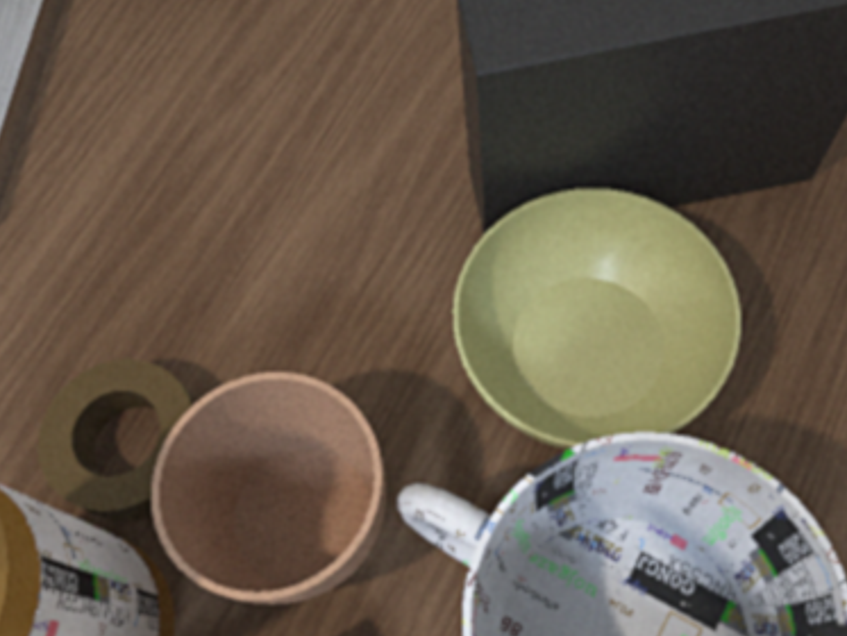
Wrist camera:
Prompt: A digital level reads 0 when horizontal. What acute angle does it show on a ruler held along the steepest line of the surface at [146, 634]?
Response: 90°.

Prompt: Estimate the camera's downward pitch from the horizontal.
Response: 65°.

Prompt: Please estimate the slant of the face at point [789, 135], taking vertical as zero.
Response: 0°.

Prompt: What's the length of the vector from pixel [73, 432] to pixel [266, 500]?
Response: 7.3cm.

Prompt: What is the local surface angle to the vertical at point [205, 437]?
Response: 6°.

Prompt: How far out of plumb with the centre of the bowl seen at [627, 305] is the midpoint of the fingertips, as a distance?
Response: 12.3cm.

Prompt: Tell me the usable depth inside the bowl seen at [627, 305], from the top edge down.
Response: 3.0cm.

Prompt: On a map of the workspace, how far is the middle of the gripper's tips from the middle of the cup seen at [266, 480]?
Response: 9.0cm.

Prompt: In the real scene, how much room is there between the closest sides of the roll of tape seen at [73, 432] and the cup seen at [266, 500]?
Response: 1.2cm.

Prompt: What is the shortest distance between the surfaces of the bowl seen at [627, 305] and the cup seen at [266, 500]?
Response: 3.8cm.

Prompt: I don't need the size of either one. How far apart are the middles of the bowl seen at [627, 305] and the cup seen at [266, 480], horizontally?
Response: 12.1cm.

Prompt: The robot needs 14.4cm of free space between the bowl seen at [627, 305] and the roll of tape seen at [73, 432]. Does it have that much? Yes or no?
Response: No.

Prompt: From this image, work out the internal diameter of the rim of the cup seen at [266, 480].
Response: 6.6cm.

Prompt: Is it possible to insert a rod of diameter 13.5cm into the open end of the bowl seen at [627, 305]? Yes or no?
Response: No.

